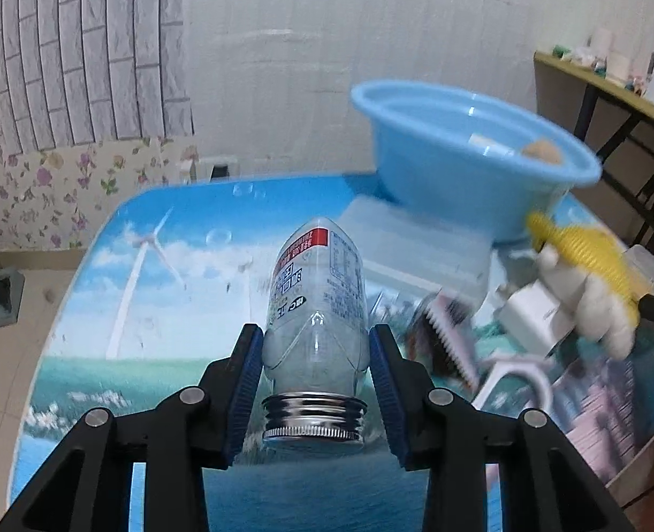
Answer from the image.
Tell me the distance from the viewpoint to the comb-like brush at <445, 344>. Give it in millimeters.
Approx. 152 mm
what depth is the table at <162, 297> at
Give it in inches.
Approx. 8.0 in
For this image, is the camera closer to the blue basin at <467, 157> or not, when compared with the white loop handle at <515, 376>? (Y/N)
N
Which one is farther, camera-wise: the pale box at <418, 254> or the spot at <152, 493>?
The pale box at <418, 254>
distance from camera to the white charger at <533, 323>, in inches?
Approx. 6.7 in
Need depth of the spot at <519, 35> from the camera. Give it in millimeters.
Approx. 589 mm
